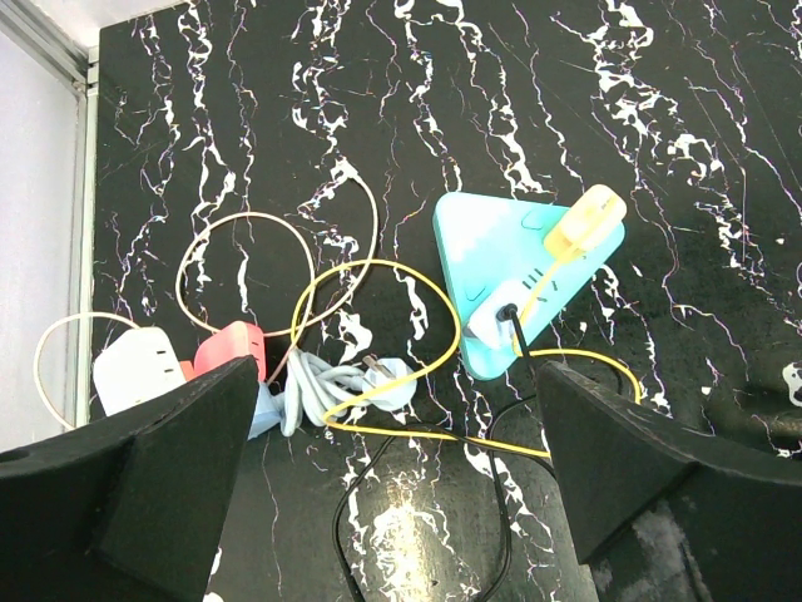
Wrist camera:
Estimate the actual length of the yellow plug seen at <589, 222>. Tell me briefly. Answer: Maybe 0.055 metres.
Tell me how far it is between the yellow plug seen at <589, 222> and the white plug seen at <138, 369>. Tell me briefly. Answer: roughly 0.290 metres
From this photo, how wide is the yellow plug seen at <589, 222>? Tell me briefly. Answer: My estimate is 0.028 metres.
